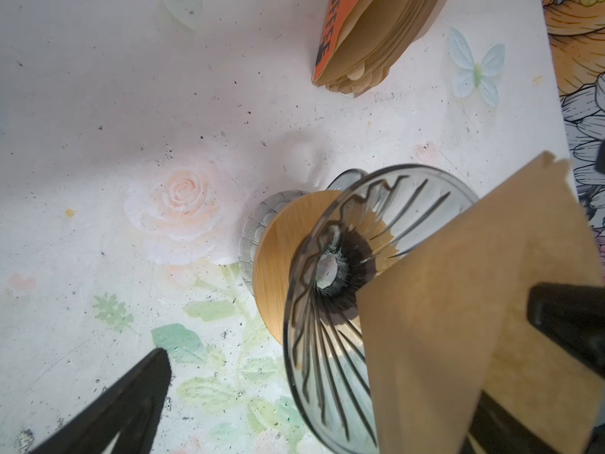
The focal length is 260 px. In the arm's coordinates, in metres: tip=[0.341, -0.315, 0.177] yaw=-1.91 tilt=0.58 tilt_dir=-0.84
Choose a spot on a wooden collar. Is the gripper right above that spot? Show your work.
Wooden collar: pixel (274, 252)
Going straight down, the gripper lands at: (292, 366)
Gap right in the picture ≈ 0.007 m (as if seen from straight overhead; perspective puts the point's pixel left of the landing spot)
Gap up in the picture ≈ 0.035 m
Picture right, in the arm's axes = (cos(yaw), sin(yaw)) = (cos(-1.91), sin(-1.91)) = (-0.333, -0.943)
Picture up, in the arm's axes = (-sin(yaw), cos(yaw)) = (0.943, -0.333)
Move = gap right · picture right + gap up · picture up = 0.007 · (-0.333, -0.943) + 0.035 · (0.943, -0.333) = (0.031, -0.018) m
Goal = tip + move = (0.341, -0.315) + (0.031, -0.018) = (0.372, -0.333) m
Distance to move = √(0.031² + (-0.018)²) = 0.036 m
Lined up (within 0.02 m)? 0.036 ≥ 0.02, so no
